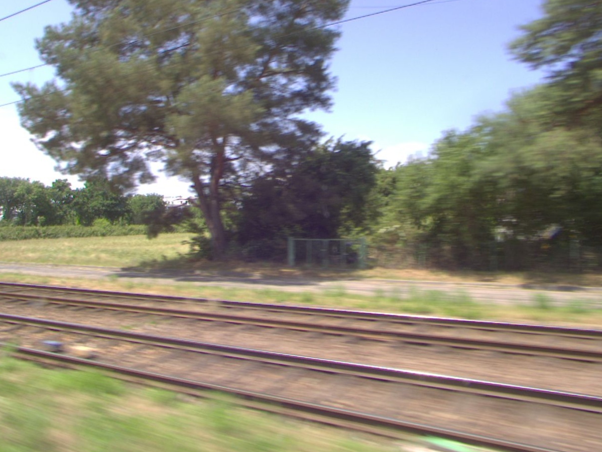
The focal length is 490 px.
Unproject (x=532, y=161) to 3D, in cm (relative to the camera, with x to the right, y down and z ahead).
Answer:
(657, -177, 1416)

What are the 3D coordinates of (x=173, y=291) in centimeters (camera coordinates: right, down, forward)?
(-365, 180, 1380)

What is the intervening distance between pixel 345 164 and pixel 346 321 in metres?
14.5

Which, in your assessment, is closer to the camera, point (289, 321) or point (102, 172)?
point (289, 321)

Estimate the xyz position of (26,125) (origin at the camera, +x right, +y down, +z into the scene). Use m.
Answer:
(-10.85, -3.79, 18.94)

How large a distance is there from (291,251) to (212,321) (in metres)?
12.0

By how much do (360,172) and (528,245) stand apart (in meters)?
8.48

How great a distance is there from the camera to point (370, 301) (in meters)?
11.5

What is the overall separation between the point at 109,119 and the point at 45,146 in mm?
3835

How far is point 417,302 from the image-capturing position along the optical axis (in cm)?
1109

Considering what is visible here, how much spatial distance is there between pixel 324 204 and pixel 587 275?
10.7 m

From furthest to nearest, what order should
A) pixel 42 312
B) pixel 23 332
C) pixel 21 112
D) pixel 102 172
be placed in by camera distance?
1. pixel 102 172
2. pixel 21 112
3. pixel 42 312
4. pixel 23 332

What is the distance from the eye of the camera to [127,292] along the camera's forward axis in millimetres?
14419

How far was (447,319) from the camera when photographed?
978cm

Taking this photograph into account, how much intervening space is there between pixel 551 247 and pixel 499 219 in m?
1.94

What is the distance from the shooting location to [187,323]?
9.62 m

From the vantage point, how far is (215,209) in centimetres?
2323

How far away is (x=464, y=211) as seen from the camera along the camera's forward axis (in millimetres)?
18753

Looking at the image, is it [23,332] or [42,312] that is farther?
[42,312]

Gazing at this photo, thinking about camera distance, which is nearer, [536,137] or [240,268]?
[536,137]

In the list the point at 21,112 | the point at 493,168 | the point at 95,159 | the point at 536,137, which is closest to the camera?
the point at 493,168

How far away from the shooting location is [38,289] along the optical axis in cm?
1516

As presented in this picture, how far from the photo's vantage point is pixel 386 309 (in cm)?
1067
